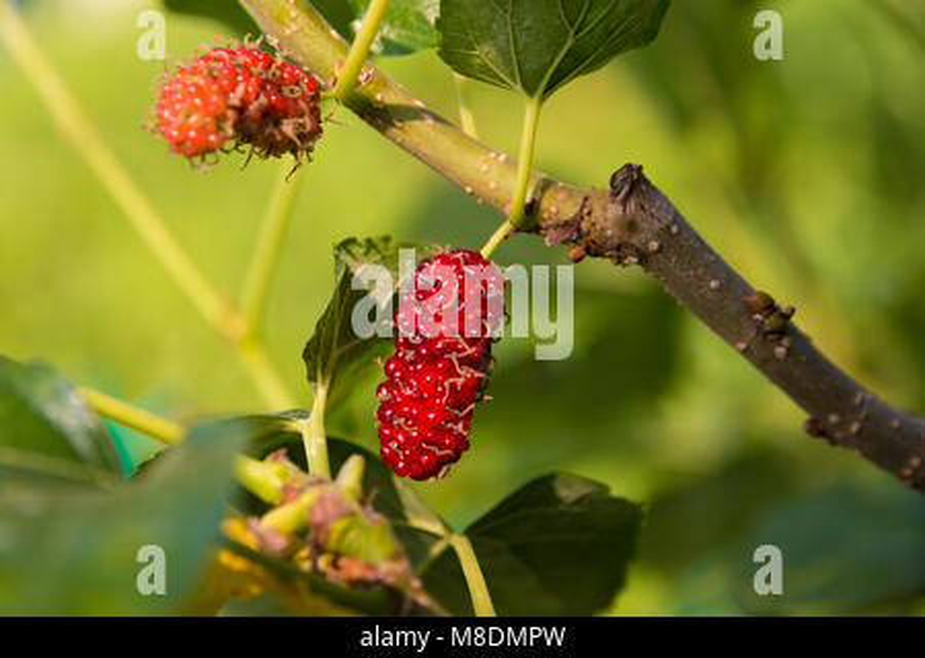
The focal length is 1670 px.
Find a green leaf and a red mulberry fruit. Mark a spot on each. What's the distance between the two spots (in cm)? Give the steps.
Green leaf: at (547, 550), depth ≈ 19.9 cm
Red mulberry fruit: at (438, 362), depth ≈ 17.7 cm
Difference in the image plane ≈ 2.6 cm
Depth difference = 19.9 - 17.7 = 2.2 cm
Distance = √(difference in the image plane² + depth difference²) = √(2.6² + 2.2²) = 3.4 cm
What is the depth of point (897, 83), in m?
0.288
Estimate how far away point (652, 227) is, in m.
0.173
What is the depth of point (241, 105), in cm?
16.5
